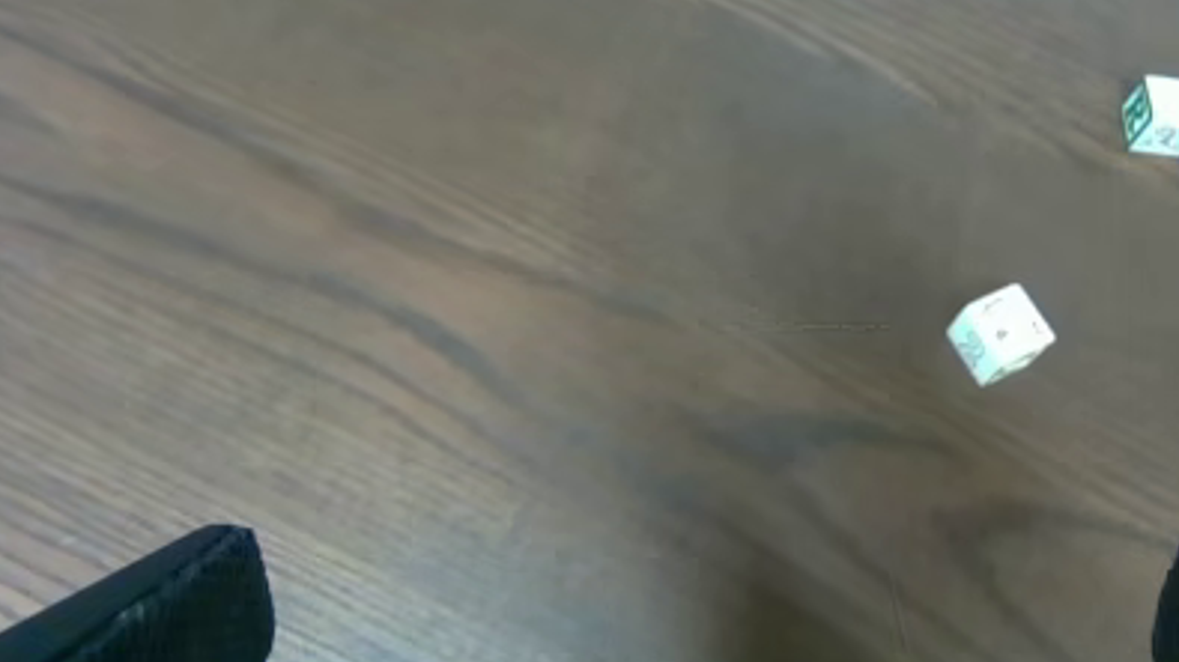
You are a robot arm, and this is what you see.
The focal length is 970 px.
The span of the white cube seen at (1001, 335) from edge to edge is 4.0 cm.
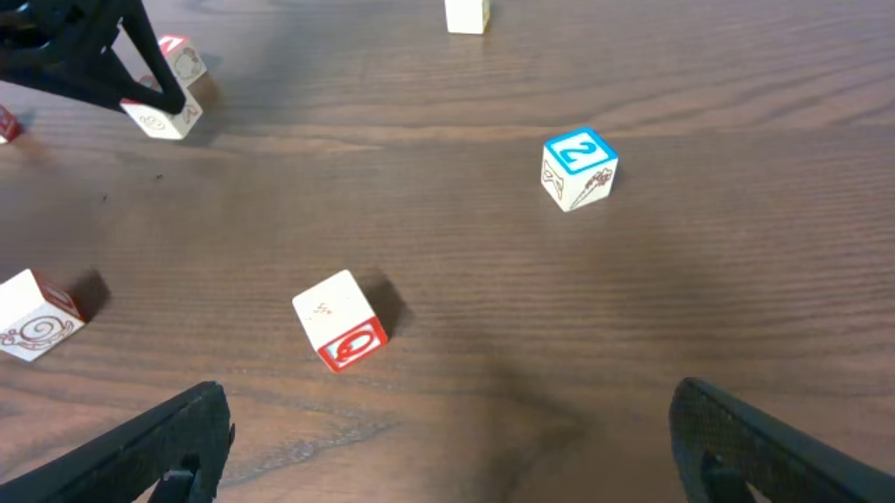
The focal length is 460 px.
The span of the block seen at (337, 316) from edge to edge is 3.0 cm.
